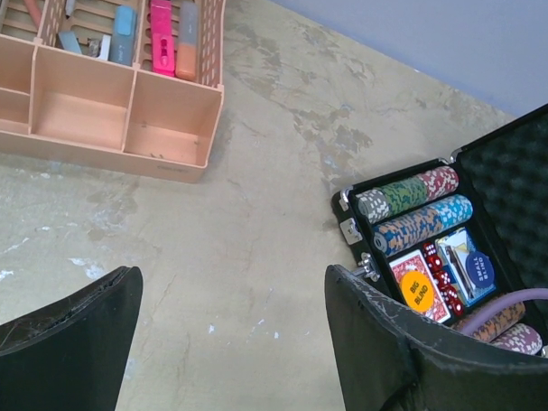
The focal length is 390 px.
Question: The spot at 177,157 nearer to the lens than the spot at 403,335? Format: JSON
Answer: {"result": false}

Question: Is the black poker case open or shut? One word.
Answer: Open

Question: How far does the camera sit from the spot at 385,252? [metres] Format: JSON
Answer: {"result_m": 0.463}

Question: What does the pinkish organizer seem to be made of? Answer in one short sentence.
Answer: It seems to be made of plastic.

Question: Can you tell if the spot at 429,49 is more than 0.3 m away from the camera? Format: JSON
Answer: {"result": true}

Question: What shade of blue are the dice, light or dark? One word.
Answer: Red

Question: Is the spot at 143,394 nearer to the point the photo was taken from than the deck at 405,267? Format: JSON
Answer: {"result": true}

